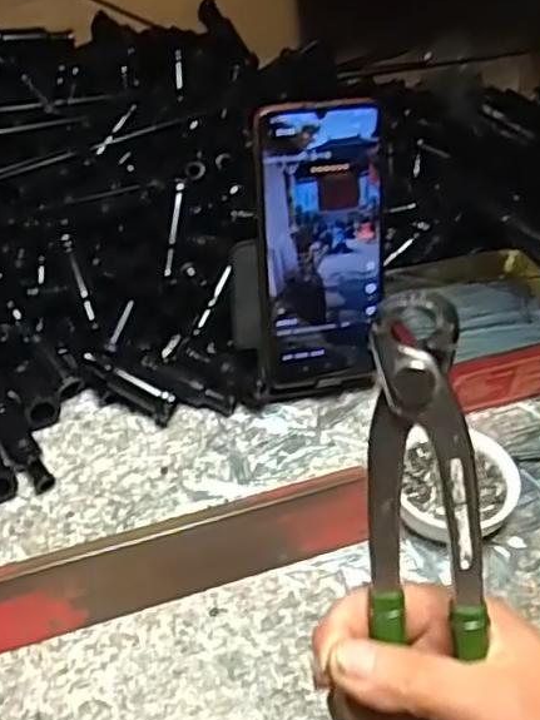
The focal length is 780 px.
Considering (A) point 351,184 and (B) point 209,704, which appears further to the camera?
(A) point 351,184

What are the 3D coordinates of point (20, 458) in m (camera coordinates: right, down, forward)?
(-0.148, 0.059, 0.452)

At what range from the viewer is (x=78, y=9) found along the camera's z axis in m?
0.62

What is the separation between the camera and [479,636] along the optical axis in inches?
10.12

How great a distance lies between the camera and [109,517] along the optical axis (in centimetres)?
43.7

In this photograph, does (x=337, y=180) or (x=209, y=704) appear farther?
(x=337, y=180)

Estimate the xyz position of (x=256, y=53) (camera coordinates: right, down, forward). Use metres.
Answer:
(-0.013, -0.266, 0.693)

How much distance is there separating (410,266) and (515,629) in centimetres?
33.3

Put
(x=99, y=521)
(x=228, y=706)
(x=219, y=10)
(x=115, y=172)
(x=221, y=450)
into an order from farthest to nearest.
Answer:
(x=219, y=10)
(x=115, y=172)
(x=221, y=450)
(x=99, y=521)
(x=228, y=706)

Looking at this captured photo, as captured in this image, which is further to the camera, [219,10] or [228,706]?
[219,10]

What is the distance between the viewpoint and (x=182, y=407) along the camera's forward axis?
0.51m

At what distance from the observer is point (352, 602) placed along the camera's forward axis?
0.27 m

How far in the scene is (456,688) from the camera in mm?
244

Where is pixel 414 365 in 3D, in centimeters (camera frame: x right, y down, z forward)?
(4.4, 0.2, 24.0)

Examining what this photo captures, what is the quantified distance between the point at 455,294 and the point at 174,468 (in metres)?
0.24

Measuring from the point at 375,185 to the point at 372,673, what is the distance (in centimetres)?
30.3

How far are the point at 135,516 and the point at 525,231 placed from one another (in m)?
0.32

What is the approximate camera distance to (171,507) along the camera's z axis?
0.45 m

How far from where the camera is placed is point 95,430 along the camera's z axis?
0.49 metres

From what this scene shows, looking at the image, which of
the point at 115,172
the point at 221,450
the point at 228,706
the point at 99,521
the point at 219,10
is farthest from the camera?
the point at 219,10

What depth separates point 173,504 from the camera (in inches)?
17.59

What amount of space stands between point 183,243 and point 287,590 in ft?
0.81

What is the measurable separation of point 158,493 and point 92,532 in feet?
0.15
